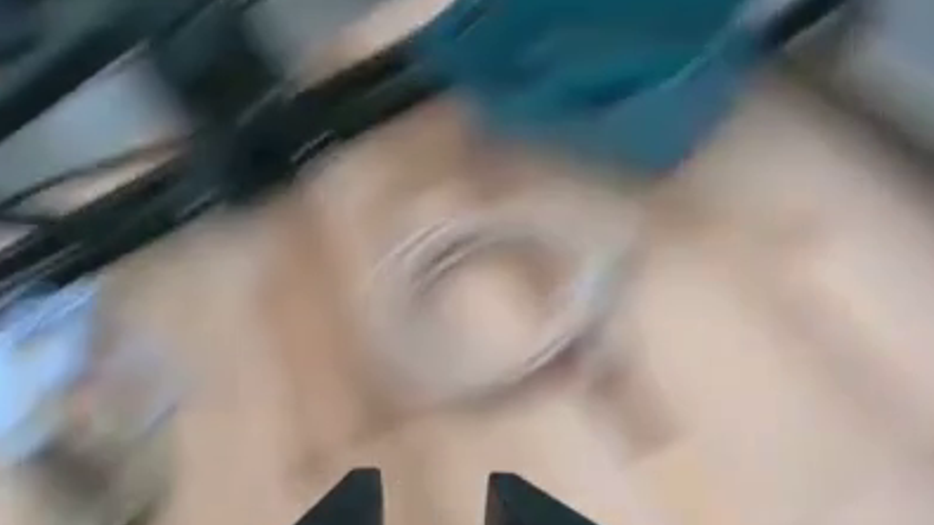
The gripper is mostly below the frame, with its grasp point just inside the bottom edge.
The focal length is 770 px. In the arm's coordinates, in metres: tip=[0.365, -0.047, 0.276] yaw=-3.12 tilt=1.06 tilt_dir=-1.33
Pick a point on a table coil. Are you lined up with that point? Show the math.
Table coil: at (493, 308)
Spot straight below the gripper: below the picture
Error right in the picture ≈ -0.030 m
Error up in the picture ≈ 0.284 m
Picture right, in the arm's axes = (cos(yaw), sin(yaw)) = (cos(-3.12), sin(-3.12)) = (-1.000, -0.022)
Picture up, in the arm's axes = (-sin(yaw), cos(yaw)) = (0.022, -1.000)
Move = error right × picture right + error up × picture up = -0.030 × (-1.000, -0.022) + 0.284 × (0.022, -1.000) = (0.036, -0.283) m
Goal = tip + move = (0.365, -0.047) + (0.036, -0.283) = (0.401, -0.330) m
Length of the move = √(0.036² + (-0.283)²) = 0.285 m
Lined up (within 0.02 m)? 0.285 ≥ 0.02, so no
